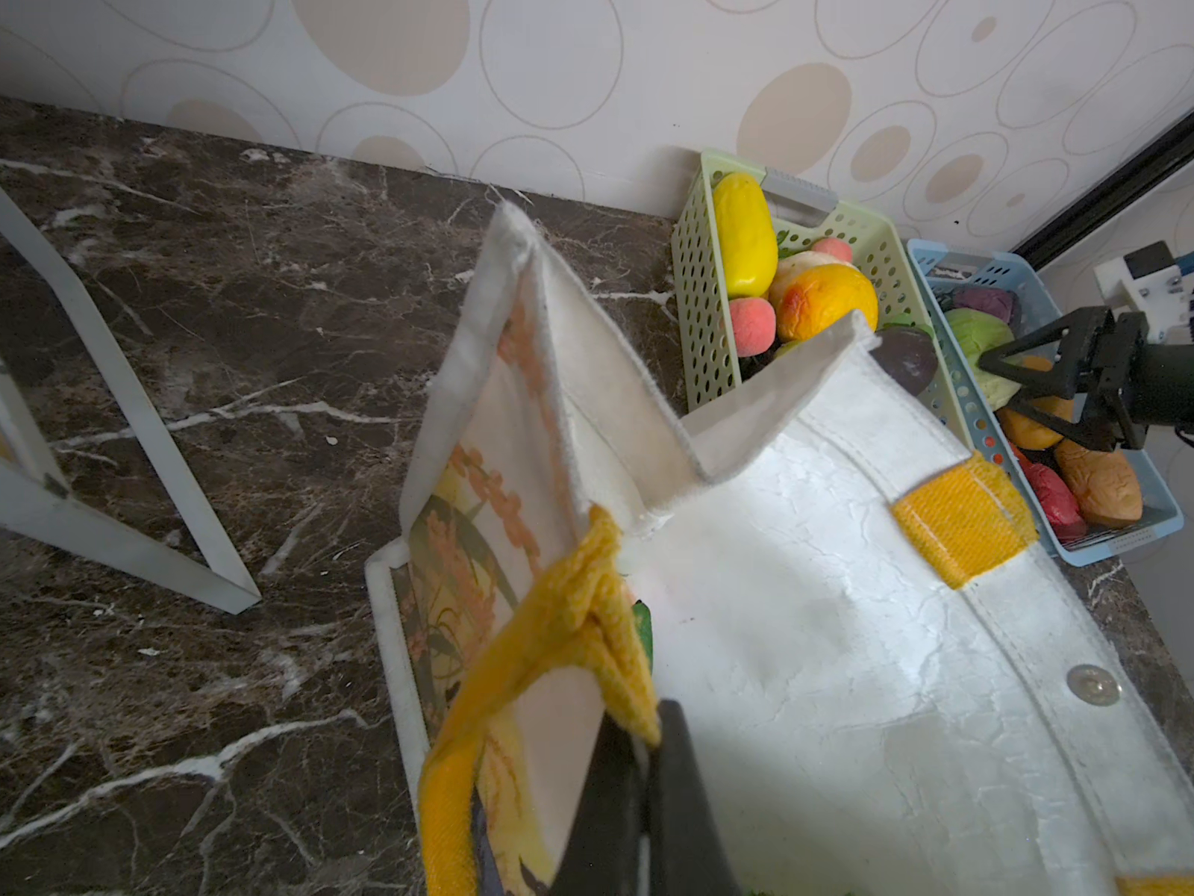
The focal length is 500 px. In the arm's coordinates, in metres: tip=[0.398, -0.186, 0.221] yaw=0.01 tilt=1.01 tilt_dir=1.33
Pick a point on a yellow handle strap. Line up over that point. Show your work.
Yellow handle strap: pixel (573, 623)
Going straight down, the gripper lands at: (491, 743)
Gap right in the image ≈ -0.017 m (measured in the arm's xy plane; from this camera angle, the point appears right of the landing spot)
Gap up in the image ≈ 0.015 m
Image right, in the arm's axes = (cos(yaw), sin(yaw)) = (cos(0.01), sin(0.01)) = (1.000, 0.010)
Image up, in the arm's axes = (-sin(yaw), cos(yaw)) = (-0.010, 1.000)
Move = gap right * image right + gap up * image up = -0.017 * (1.000, 0.010) + 0.015 * (-0.010, 1.000) = (-0.017, 0.015) m
Goal = tip + move = (0.398, -0.186) + (-0.017, 0.015) = (0.381, -0.171) m
Distance to move = sqrt((-0.017)^2 + 0.015^2) = 0.023 m
Lined up to begin with (within 0.02 m)? 0.023 >= 0.02, so no
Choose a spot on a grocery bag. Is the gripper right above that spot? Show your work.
Grocery bag: pixel (877, 632)
Going straight down, the gripper lands at: (491, 743)
Gap right in the image ≈ 0.160 m
Gap up in the image ≈ 0.040 m
Image right, in the arm's axes = (cos(yaw), sin(yaw)) = (cos(0.01), sin(0.01)) = (1.000, 0.010)
Image up, in the arm's axes = (-sin(yaw), cos(yaw)) = (-0.010, 1.000)
Move = gap right * image right + gap up * image up = 0.160 * (1.000, 0.010) + 0.040 * (-0.010, 1.000) = (0.160, 0.042) m
Goal = tip + move = (0.398, -0.186) + (0.160, 0.042) = (0.558, -0.144) m
Distance to move = sqrt(0.160^2 + 0.042^2) = 0.165 m
Lined up (within 0.02 m)? 0.165 >= 0.02, so no
